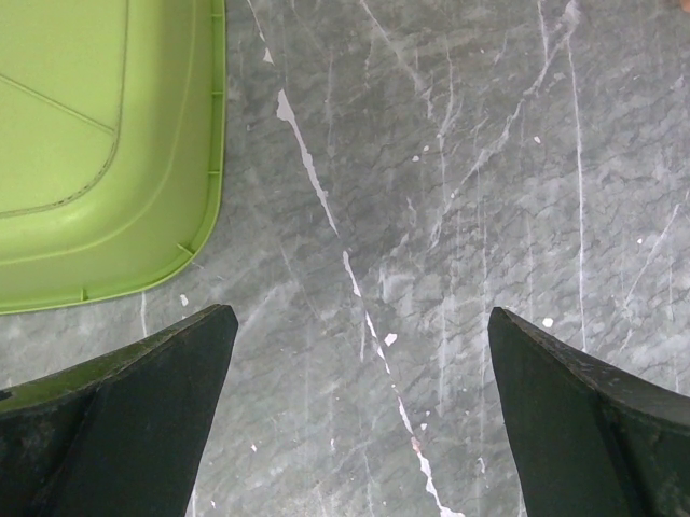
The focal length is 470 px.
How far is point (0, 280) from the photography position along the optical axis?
23.3 cm

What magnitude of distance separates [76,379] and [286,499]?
22.9 cm

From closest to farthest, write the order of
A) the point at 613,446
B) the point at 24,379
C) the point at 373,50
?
1. the point at 613,446
2. the point at 24,379
3. the point at 373,50

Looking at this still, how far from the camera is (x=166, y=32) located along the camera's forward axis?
232 mm

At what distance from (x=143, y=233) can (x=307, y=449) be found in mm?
159

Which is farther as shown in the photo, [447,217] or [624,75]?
[624,75]

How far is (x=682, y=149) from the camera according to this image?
343mm

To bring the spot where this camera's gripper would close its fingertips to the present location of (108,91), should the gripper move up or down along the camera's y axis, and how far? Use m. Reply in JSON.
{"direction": "up", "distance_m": 0.093}

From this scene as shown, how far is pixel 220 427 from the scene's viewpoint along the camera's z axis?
11.10 inches

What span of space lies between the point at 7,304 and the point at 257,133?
0.172m

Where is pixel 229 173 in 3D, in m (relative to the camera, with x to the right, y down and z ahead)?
(-0.072, -0.053, 0.298)

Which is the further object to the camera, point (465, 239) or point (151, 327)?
point (465, 239)

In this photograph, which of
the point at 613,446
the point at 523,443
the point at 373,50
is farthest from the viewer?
the point at 373,50

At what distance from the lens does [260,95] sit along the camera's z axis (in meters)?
0.306

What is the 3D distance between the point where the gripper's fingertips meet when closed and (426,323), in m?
0.164

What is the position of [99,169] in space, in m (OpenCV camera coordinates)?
(-0.107, -0.039, 0.211)

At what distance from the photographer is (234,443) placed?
0.925 feet

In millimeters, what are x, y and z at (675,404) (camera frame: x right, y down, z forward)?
(54, 24, 71)

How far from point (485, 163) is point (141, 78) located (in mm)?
217

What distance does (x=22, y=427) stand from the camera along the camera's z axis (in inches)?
2.57

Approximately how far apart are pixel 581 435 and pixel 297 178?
25.0cm

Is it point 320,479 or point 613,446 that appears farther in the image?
point 320,479

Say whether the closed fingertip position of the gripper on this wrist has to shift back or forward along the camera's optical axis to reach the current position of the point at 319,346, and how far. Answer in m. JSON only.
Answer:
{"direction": "forward", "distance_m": 0.145}

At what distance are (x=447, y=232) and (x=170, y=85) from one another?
0.611ft

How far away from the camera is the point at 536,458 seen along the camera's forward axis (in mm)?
102

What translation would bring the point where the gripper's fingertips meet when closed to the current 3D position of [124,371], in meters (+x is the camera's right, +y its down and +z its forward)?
(-0.048, 0.004, -0.056)

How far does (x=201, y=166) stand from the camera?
27.7 centimetres
